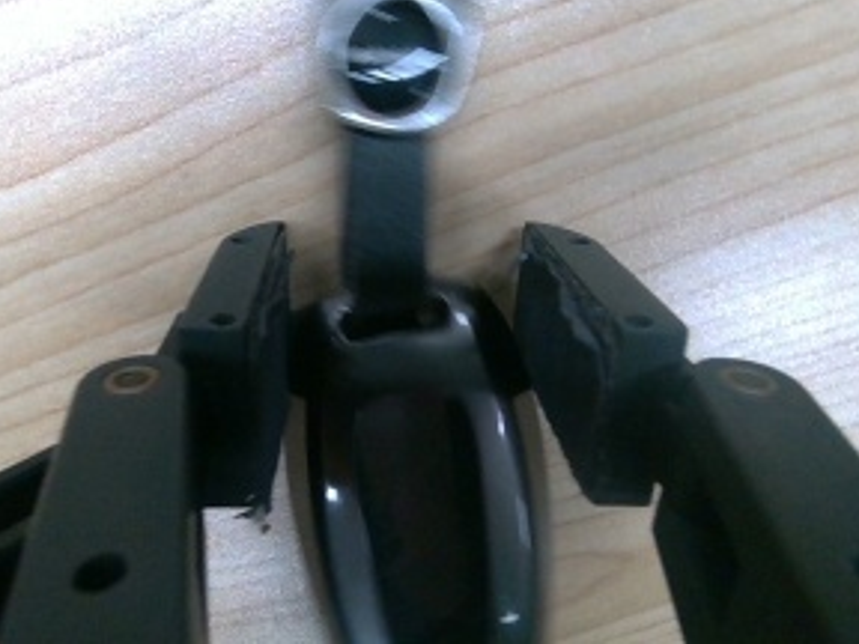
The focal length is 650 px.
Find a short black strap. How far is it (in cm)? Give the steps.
Pixel: (383, 222)
Opposite edges: (383, 135), (383, 311)
Apparent size = 311 - 135 = 176 px
True size: about 2.5 cm
Depth = focal length * true size / apparent size = 650 * 2.5 / 176 = 9.2 cm
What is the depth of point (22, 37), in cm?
10.0
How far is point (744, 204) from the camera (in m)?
0.109
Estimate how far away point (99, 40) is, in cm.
10.0
